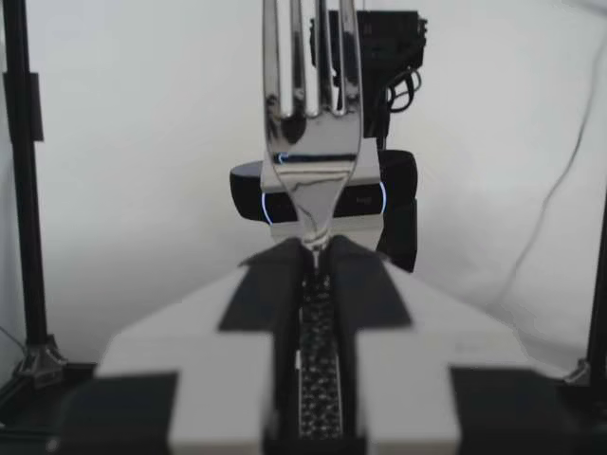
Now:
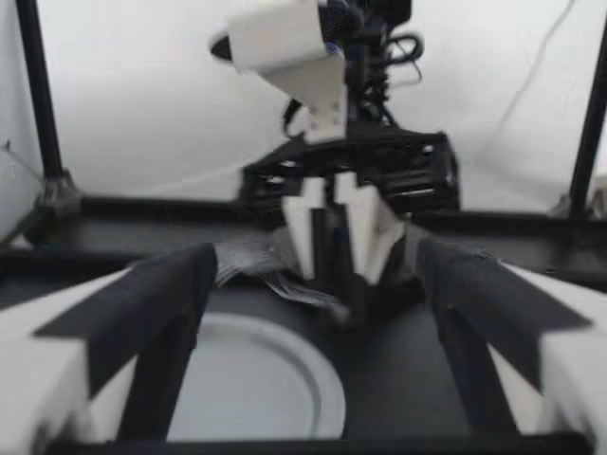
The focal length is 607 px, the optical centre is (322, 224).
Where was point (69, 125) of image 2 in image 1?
[59, 287]
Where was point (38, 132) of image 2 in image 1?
[24, 295]
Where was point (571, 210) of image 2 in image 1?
[591, 377]
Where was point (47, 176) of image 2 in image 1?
[30, 343]
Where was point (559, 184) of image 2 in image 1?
[574, 347]
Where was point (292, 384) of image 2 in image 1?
out of view
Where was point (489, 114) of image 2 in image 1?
[495, 272]
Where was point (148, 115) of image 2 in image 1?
[142, 276]
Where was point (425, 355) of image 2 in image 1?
out of view
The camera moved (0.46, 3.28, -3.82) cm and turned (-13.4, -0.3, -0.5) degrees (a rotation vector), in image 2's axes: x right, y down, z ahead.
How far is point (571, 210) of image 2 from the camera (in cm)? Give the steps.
Same point in image 1: (591, 377)
Lens distortion: small
Corrected for the turn = (591, 377) rotated by (13.4, 0.3, 0.5) degrees = (586, 234)
Parallax in y = 234 - 210 = 24 px
Pixels from centre = 234 - 224 = 10 px
Depth = (focal length * move down - pixels from centre * move ahead) / parallax = (607 * 3.28 - 10 * (-3.82)) / 24 = (1990.96 - (-38.2)) / 24 = 2029.16 / 24 = 84.5 cm
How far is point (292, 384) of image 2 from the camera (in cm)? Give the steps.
Same point in image 1: out of view, so can't triangulate
Depth ≈ 54.8 cm
